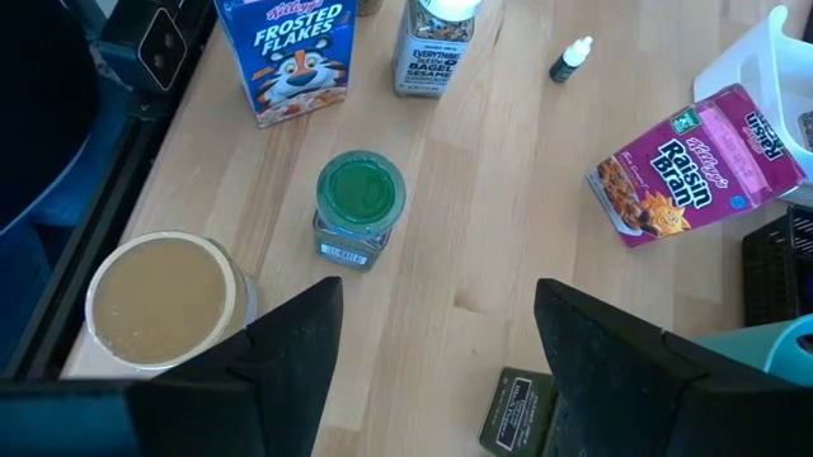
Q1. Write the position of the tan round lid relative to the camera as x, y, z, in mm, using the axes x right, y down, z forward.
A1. -103, 33, 172

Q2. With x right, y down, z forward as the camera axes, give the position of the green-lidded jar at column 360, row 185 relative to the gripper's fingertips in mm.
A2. -32, -39, 97

